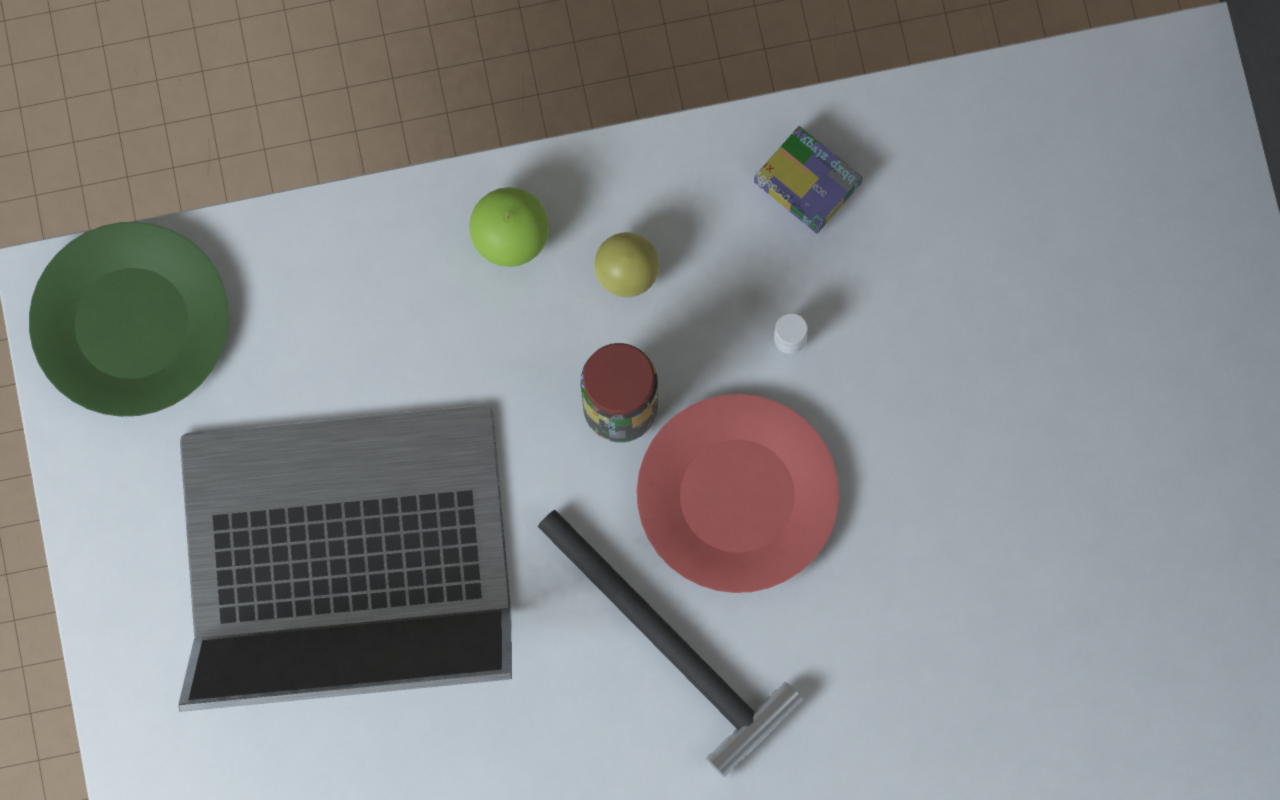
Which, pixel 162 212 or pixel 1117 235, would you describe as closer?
pixel 1117 235

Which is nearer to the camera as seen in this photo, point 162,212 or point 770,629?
point 770,629

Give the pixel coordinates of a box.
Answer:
(808,179)

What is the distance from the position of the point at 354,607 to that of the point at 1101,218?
0.861 meters

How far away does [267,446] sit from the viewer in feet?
12.476

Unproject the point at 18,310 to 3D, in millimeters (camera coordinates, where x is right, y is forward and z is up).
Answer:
(-636, 3847, 92)

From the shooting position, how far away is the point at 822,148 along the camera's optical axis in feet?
12.625

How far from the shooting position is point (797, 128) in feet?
12.641

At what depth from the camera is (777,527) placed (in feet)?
12.432

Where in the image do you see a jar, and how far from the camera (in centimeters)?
(619, 392), 368.0 centimeters

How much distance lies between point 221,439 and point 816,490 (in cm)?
60.4

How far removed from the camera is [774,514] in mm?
3792

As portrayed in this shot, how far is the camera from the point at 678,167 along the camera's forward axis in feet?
12.707

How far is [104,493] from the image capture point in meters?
3.806

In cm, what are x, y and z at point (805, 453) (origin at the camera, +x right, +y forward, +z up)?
(16.7, 379.6, -5.4)

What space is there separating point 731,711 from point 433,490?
37.5cm

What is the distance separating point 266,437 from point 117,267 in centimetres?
23.9

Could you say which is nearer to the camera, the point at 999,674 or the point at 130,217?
the point at 999,674

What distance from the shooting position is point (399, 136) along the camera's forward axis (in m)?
4.604
